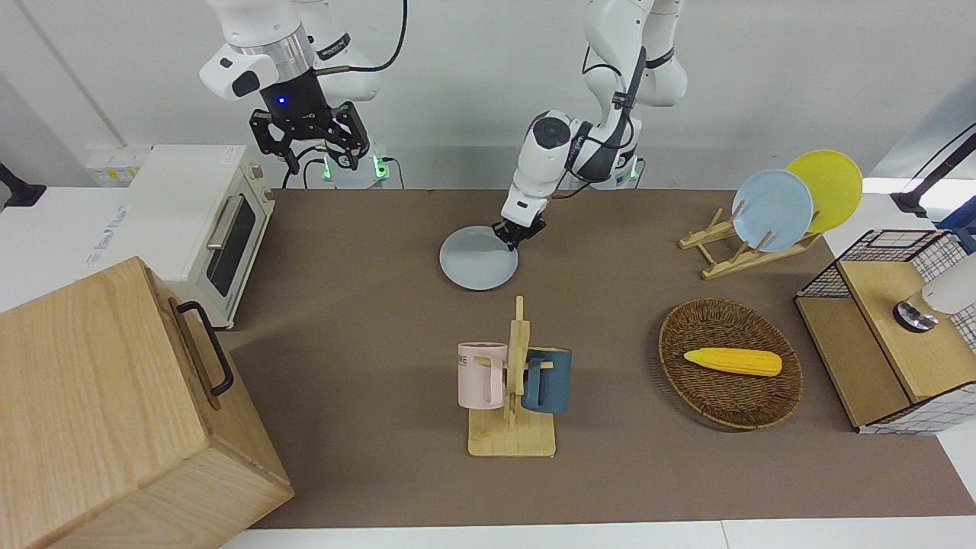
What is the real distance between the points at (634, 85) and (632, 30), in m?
0.092
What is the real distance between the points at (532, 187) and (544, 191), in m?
0.025
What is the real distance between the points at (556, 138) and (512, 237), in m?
0.294
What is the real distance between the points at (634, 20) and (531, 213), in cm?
38.7
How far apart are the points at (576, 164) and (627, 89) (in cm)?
16.1
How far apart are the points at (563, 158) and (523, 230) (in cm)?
23.4
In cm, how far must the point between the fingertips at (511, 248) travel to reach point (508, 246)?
2.4
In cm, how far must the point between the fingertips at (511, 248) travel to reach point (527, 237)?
5.8
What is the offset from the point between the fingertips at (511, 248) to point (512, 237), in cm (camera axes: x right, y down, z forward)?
0.0, -2.1, -6.5
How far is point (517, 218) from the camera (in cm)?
92.1
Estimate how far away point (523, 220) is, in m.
0.920
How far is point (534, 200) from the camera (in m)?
0.929
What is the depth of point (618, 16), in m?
0.824
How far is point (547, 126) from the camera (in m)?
0.839
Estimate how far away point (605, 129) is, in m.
0.898
